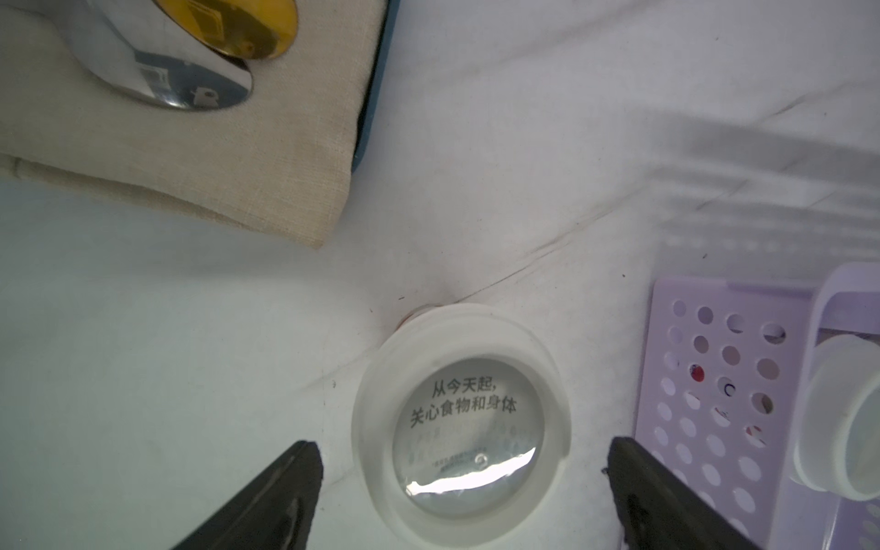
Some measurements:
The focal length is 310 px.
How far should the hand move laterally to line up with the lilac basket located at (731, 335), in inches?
5.3 to the right

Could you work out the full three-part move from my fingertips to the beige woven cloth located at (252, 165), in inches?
2.9 to the left; 2.8 up; 2.2 forward

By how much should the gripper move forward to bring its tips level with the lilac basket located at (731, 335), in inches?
2.4

